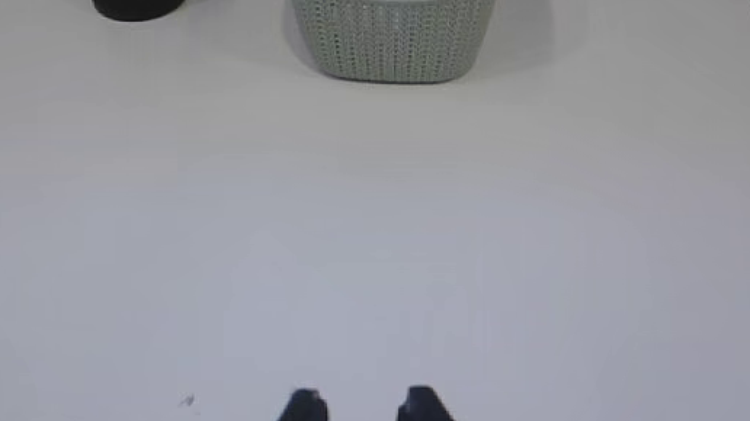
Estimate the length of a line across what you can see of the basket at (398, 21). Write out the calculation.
True span ≈ 13.6 cm
Edge pixels: (294, 11), (492, 11)
Apparent span = 492 - 294 = 198 px
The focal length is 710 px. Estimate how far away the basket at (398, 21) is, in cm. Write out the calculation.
Distance from the camera = focal length · true span / apparent span = 710 · 13.6 / 198 = 48.8 cm
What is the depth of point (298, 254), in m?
0.43
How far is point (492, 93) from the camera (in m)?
0.52
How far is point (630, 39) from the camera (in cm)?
55.9
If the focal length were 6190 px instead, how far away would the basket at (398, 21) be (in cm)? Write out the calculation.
Distance from the camera = focal length · true span / apparent span = 6190 · 13.6 / 198 = 425.2 cm
